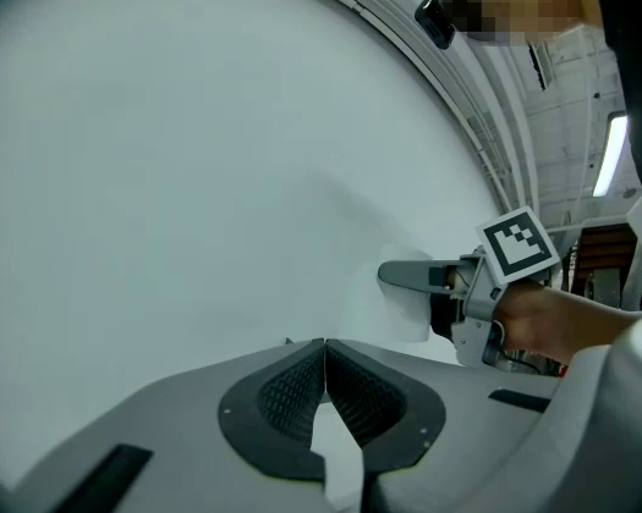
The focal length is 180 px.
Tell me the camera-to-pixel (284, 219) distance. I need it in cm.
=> ~33.0 centimeters.
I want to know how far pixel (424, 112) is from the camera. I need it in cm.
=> ~74.3 centimeters.
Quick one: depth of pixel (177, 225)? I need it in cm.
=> ~23.8 centimeters.
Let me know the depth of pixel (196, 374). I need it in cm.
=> ~6.2 centimeters.
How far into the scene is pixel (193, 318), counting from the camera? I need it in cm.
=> ~24.3 centimeters.
